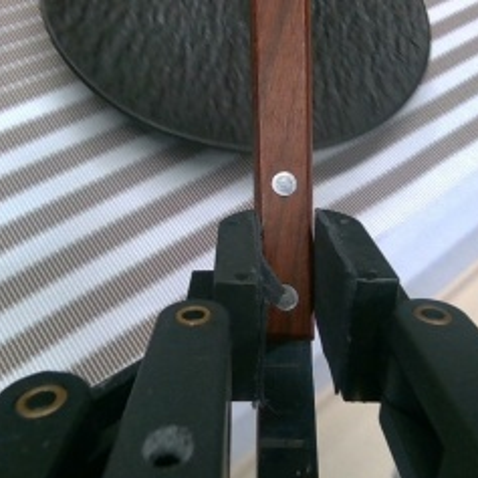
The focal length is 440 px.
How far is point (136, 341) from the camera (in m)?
0.17
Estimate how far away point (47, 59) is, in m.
0.22
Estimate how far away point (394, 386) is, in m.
0.07
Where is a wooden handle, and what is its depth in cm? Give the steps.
Position in the image: (281, 63)
Edges: (257, 170), (309, 170)
Size in pixels = 309 - 257 = 52 px
Actual size ≈ 1.2 cm
Distance from the camera = focal length × actual size / size in pixels = 440 × 1.2 / 52 = 10.2 cm
